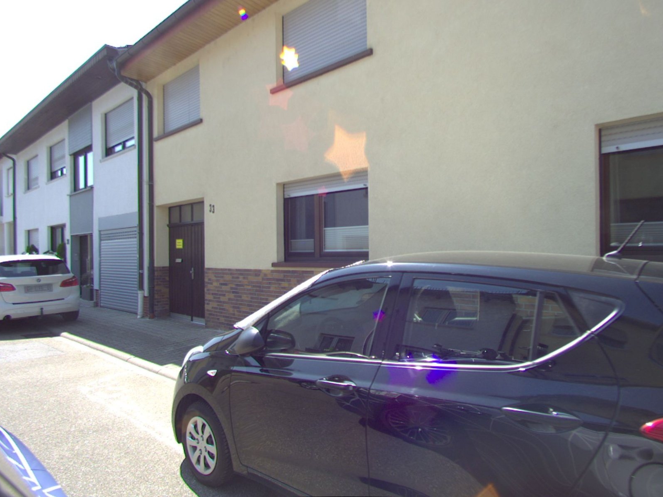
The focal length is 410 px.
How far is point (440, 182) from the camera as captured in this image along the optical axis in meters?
4.76

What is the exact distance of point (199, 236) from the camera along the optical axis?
8953 millimetres

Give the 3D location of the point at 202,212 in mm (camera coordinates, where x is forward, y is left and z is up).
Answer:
(8737, 2674, 736)

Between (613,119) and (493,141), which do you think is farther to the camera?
(493,141)

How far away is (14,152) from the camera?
1815cm

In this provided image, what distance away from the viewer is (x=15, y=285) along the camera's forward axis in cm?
866

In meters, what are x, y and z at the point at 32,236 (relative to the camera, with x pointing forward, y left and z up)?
(17.56, 12.34, 0.49)

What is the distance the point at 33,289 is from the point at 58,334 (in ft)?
3.85

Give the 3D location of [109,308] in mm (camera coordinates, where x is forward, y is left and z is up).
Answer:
(11570, 6082, -1603)

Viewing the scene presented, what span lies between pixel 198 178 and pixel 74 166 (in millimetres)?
8098

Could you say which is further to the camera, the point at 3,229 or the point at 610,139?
the point at 3,229

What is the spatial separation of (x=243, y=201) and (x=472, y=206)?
423cm

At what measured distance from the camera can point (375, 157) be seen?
17.7 ft

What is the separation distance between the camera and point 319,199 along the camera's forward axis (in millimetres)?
6369

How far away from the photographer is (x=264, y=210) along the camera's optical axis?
699cm

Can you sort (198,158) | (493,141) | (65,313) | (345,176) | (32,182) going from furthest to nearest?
(32,182), (65,313), (198,158), (345,176), (493,141)

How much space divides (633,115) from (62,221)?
16.0m

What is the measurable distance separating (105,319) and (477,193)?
9296 mm

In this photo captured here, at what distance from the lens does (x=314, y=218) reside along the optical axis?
636cm

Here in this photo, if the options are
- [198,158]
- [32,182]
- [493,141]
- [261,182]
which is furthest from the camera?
[32,182]

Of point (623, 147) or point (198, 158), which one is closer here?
point (623, 147)

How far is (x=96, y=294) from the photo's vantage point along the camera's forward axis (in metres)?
12.2

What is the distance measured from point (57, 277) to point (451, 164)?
28.8 ft
